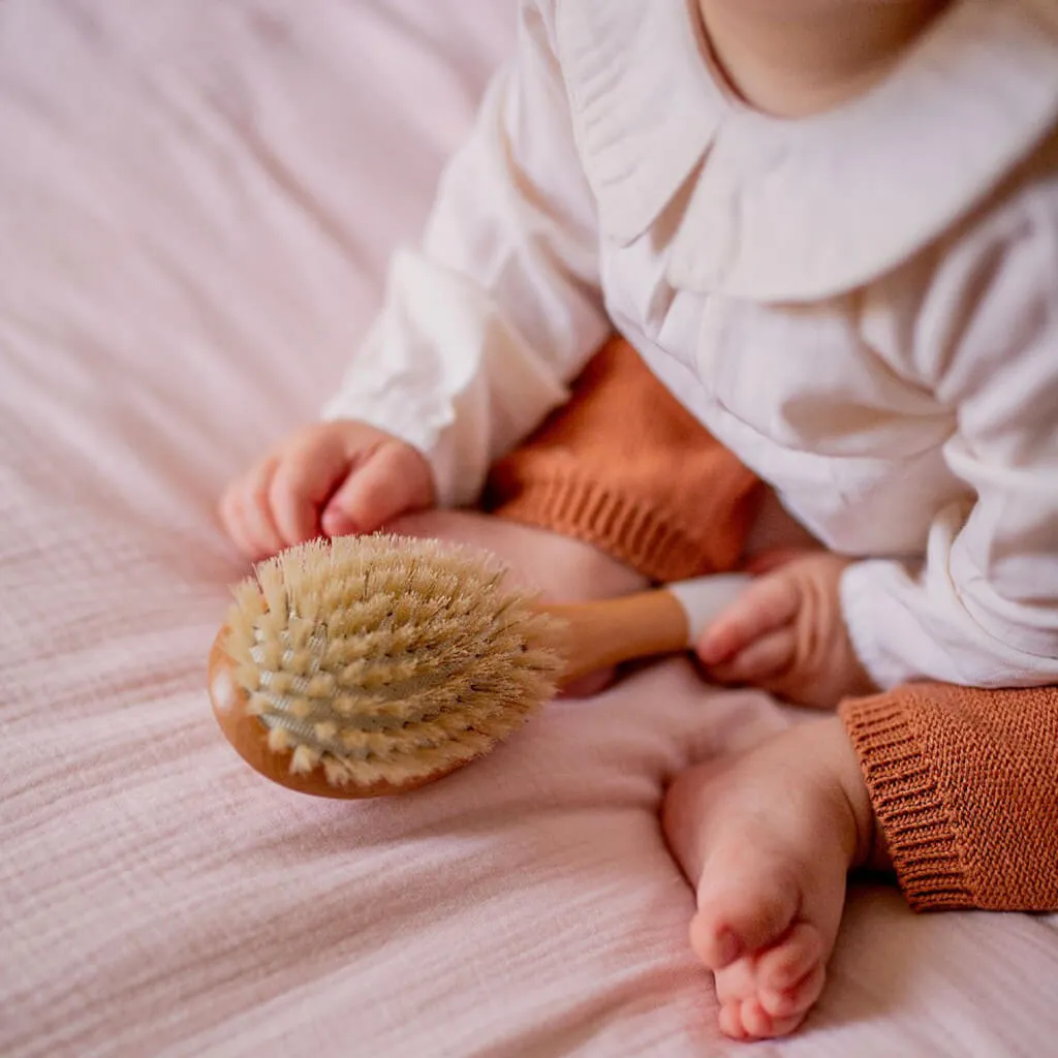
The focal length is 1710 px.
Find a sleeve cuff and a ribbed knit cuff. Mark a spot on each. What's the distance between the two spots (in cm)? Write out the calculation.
Sleeve cuff: pixel (869, 626), depth ≈ 51.0 cm
Ribbed knit cuff: pixel (610, 524), depth ≈ 52.6 cm
Gap across the image ≈ 8.2 cm
Depth gap = 52.6 - 51.0 = 1.6 cm
Straight-line distance = √(gap across the image² + depth gap²) = √(8.2² + 1.6²) = 8.4 cm
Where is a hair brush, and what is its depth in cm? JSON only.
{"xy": [411, 657], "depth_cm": 41.6}
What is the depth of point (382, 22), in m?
0.66
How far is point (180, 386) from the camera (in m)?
0.55
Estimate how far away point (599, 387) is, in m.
0.56
